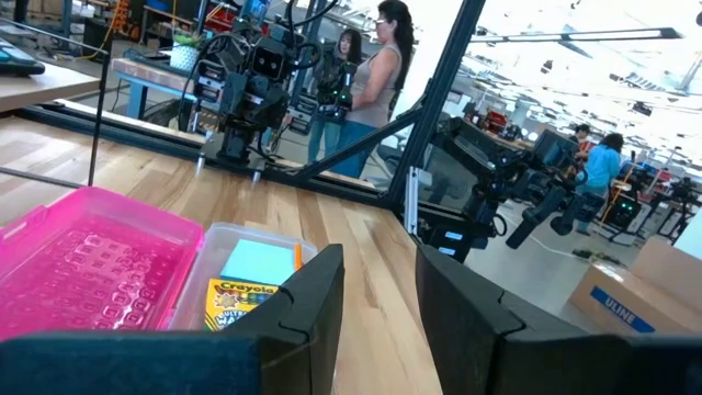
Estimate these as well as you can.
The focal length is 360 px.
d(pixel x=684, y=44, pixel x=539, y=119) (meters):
1.34
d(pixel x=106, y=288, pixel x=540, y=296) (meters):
2.98
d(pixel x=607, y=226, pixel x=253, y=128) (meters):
4.55
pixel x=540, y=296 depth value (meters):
2.71
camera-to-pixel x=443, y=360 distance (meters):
0.08
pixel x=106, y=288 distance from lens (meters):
0.31
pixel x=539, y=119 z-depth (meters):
3.87
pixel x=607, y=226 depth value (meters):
4.01
